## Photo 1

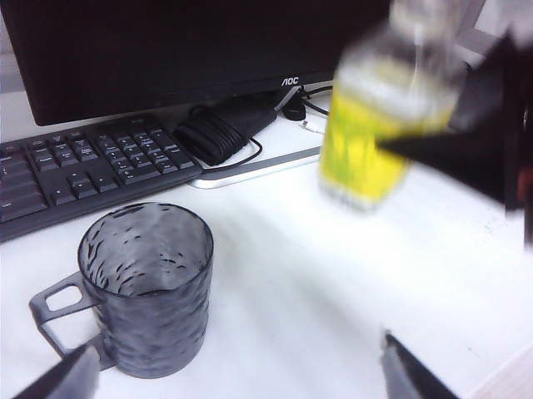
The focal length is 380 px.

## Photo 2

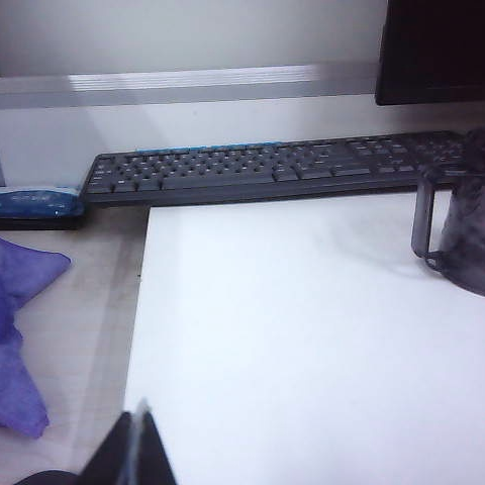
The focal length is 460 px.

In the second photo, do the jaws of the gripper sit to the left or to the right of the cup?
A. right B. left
B
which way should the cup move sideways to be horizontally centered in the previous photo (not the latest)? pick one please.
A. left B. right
B
